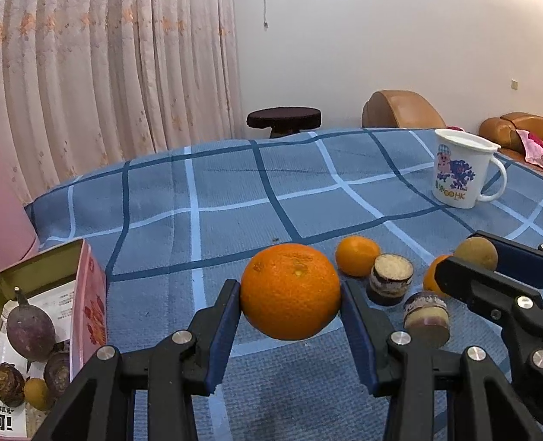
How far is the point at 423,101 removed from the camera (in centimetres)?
121.6

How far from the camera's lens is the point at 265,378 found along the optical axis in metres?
0.149

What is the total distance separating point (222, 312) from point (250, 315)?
0.020 metres

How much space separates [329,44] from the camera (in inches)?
80.18

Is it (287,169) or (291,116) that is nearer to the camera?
(287,169)

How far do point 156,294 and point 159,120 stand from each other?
144.2 cm

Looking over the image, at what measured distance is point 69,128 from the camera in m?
0.870

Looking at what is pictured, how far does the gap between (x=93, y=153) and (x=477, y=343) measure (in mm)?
1375

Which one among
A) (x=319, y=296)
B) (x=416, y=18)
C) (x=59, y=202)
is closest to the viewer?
(x=319, y=296)

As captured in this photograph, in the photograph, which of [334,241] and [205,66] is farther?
[205,66]

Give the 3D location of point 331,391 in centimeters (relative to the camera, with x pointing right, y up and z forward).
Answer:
(3.5, -10.6, 13.6)

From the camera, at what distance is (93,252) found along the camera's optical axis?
11.05 inches

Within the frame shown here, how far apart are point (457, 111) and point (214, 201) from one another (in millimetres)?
2713

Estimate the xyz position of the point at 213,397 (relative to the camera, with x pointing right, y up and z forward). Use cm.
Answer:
(-3.8, -11.1, 13.8)

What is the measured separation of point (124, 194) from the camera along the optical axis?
0.351 metres

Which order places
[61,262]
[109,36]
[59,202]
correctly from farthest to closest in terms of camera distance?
[109,36] → [59,202] → [61,262]

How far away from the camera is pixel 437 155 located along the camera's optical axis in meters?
0.311

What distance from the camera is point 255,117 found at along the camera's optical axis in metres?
2.008

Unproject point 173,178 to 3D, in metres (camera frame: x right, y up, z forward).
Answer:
(-0.144, 0.062, 0.370)

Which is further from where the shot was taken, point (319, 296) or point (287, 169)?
point (287, 169)

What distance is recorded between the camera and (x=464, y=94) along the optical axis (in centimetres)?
187.5

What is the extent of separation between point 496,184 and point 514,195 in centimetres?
4.1

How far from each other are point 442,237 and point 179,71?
1800mm
